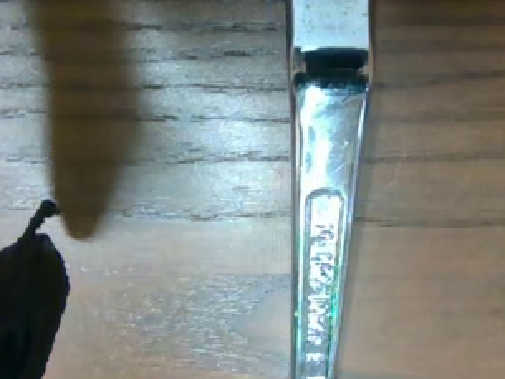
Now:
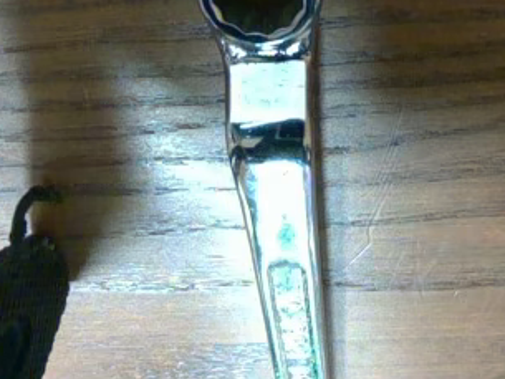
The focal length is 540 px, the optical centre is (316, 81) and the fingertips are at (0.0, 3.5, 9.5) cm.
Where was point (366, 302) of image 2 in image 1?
[381, 237]
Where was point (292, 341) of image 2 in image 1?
[317, 270]
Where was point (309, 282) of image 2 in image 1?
[343, 215]
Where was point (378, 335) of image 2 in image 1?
[388, 269]
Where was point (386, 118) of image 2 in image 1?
[427, 56]
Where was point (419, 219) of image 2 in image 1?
[444, 158]
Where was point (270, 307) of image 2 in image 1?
[302, 237]
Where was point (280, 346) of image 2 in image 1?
[304, 275]
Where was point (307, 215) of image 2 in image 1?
[353, 146]
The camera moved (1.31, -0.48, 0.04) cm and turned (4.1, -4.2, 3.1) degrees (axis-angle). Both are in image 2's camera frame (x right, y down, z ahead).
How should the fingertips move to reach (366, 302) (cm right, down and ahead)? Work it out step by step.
In image 1: (381, 237)
Lens distortion: small
With the camera's turn undone = (381, 237) rotated by (-4.1, 4.2, -3.1) degrees = (433, 277)
Parallax in x = 433 - 366 = 67 px
Pixels from centre = 433 - 316 = 117 px
Depth = (focal length * move right - pixels from centre * move ahead) / parallax = (540 * 1.31 - 117 * 0.04) / 67 = (707.4 - 4.68) / 67 = 702.72 / 67 = 10.5 cm
Right of the camera = (x - centre x) * depth / focal length = (366 - 316) * 10.5 / 540 = 1.0 cm
Down from the camera = (y - centre y) * depth / focal length = (302 - 81) * 10.5 / 540 = 4.3 cm
Offset = (right, down, depth) - fingertips = (1.0, 4.3, 10.5) - (0.0, 3.5, 9.5) = (1.0, 0.8, 1.0) cm
Would closing now pinch that exact spot? maybe
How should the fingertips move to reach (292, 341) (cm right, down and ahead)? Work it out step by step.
In image 1: (317, 270)
Lens distortion: small
With the camera's turn undone = (317, 270) rotated by (-4.1, 4.2, -3.1) degrees = (369, 314)
Parallax in x = 369 - 292 = 77 px
Pixels from centre = 369 - 316 = 53 px
Depth = (focal length * move right - pixels from centre * move ahead) / parallax = (540 * 1.31 - 53 * 0.04) / 77 = (707.4 - 2.12) / 77 = 705.28 / 77 = 9.2 cm
Right of the camera = (x - centre x) * depth / focal length = (292 - 316) * 9.2 / 540 = -0.4 cm
Down from the camera = (y - centre y) * depth / focal length = (341 - 81) * 9.2 / 540 = 4.4 cm
Offset = (right, down, depth) - fingertips = (-0.4, 4.4, 9.2) - (0.0, 3.5, 9.5) = (-0.4, 0.9, -0.3) cm
Would closing now pinch that exact spot? yes
